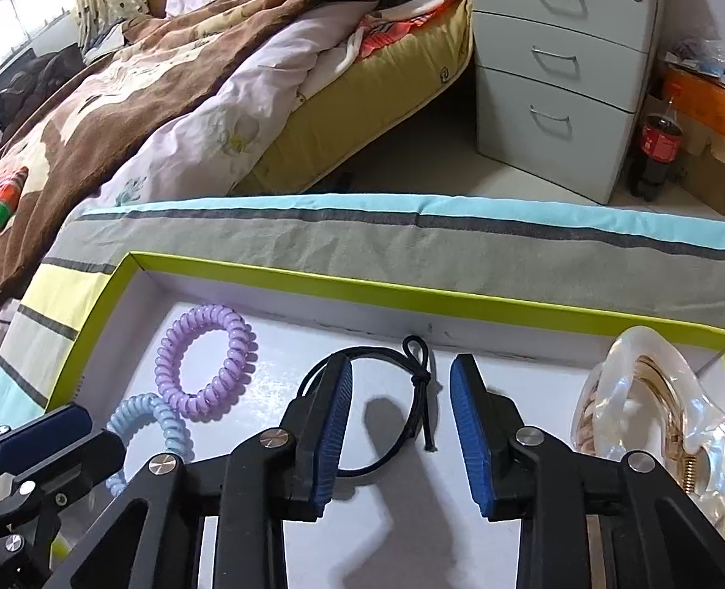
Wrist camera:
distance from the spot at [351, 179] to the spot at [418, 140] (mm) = 238
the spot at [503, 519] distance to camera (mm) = 66
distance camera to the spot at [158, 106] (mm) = 517
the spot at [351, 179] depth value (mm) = 928
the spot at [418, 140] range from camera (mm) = 986
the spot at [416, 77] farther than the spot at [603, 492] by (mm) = 596
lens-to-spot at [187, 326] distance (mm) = 167
